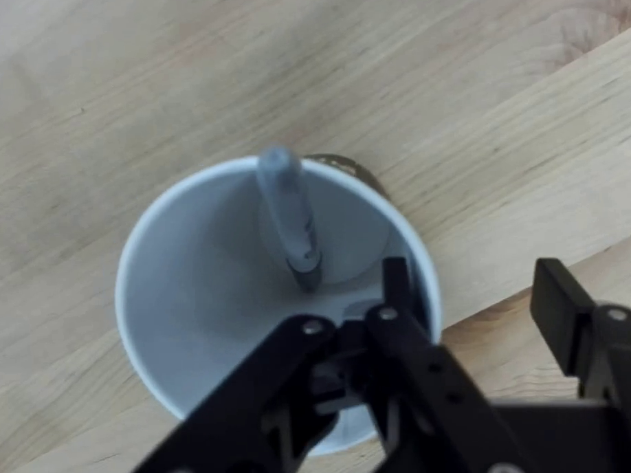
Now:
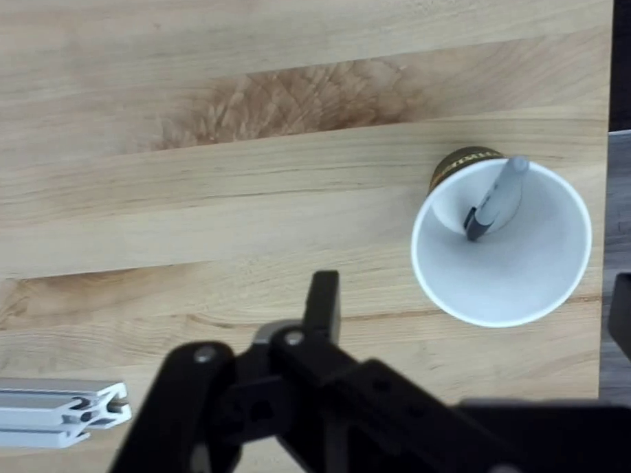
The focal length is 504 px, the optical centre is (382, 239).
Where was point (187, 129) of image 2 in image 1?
[601, 12]
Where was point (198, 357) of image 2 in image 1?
on the gripper
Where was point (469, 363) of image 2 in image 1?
out of view
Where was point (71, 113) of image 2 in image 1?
[418, 68]
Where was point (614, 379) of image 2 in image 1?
out of view
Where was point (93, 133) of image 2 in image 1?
[456, 85]
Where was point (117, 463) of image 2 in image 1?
on the gripper
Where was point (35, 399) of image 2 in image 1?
out of view
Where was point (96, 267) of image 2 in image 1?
[492, 296]
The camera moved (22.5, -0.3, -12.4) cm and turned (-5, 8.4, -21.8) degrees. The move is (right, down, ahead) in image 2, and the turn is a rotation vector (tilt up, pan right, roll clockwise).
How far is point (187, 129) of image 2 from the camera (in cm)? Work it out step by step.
Same point in image 1: (601, 12)
Lens distortion: small
With the camera's turn undone = (601, 12) rotated by (5, -8.4, 21.8) degrees = (599, 57)
Disparity in x = 599 - 187 = 412 px
Pixels from centre = 599 - 382 = 217 px
Depth = (focal length * move right - pixels from centre * move ahead) / disparity = (504 * 22.5 - 217 * (-12.4)) / 412 = (11340 - (-2690.8)) / 412 = 14030.8 / 412 = 34.1 cm
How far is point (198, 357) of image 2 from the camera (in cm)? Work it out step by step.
Same point in image 1: it moves with the camera, so can't triangulate
Depth: about 10.4 cm
